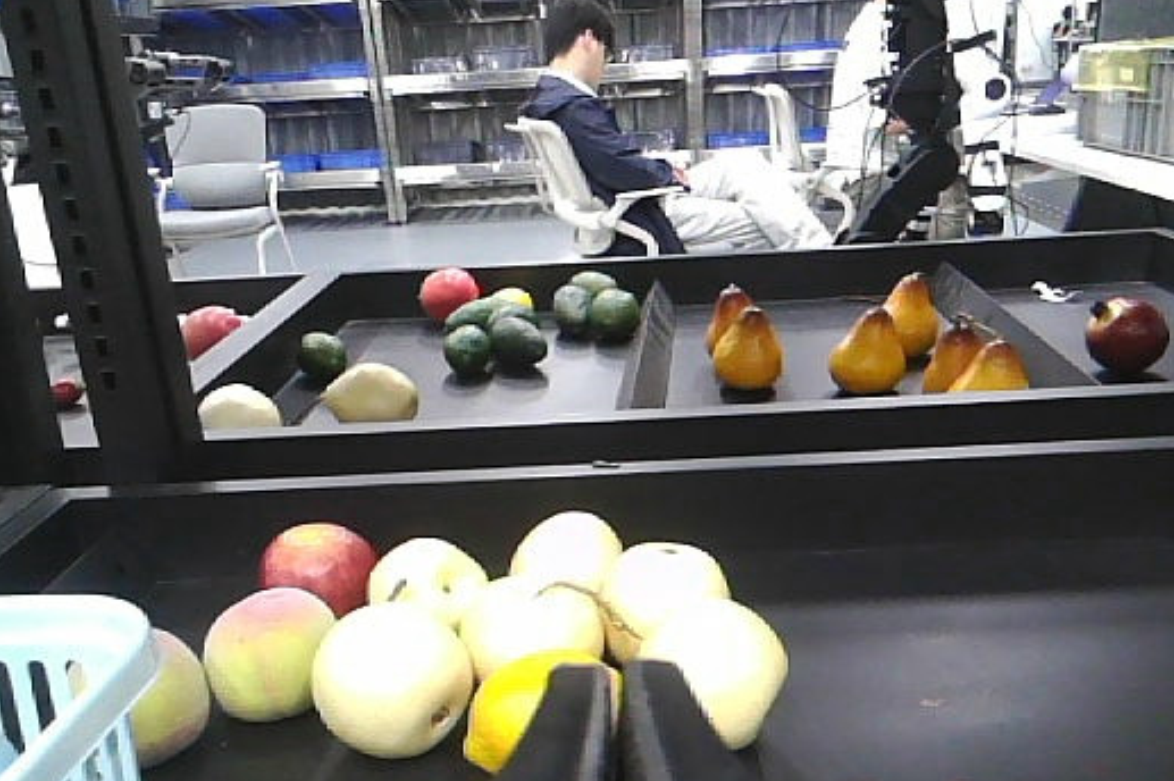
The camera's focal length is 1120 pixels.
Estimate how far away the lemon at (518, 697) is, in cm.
56.0
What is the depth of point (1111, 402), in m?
0.900
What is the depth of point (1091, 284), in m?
1.551
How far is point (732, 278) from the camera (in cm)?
156.7
